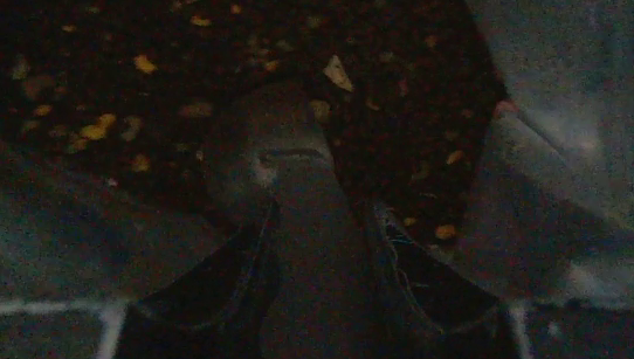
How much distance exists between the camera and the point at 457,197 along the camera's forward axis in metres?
0.24

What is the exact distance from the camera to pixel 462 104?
0.23m

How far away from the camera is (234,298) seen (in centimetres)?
7.7

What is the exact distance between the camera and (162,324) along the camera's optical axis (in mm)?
42

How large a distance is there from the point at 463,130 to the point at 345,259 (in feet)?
0.43

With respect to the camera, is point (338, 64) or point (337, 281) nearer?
point (337, 281)

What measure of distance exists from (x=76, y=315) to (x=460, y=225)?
0.729ft

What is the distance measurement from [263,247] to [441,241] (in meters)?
0.16

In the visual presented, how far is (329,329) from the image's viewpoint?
102mm

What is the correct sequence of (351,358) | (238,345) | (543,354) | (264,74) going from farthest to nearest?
(264,74), (351,358), (238,345), (543,354)

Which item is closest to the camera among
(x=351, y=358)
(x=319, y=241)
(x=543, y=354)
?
(x=543, y=354)

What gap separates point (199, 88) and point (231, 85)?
0.01 m

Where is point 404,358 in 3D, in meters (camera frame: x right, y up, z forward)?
(0.012, -0.024, 0.070)

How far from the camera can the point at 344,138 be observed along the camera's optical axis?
0.745 feet

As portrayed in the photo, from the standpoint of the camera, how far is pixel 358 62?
0.721 feet

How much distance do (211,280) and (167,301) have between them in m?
0.01

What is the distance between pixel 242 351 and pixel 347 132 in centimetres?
16.7

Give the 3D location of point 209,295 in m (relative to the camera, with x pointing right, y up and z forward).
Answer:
(-0.016, -0.018, 0.079)

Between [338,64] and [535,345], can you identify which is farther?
[338,64]

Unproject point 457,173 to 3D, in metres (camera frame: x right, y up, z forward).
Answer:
(0.066, 0.003, 0.235)

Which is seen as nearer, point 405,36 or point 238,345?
point 238,345

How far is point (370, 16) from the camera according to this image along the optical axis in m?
0.21

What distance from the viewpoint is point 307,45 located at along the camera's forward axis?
0.709 feet
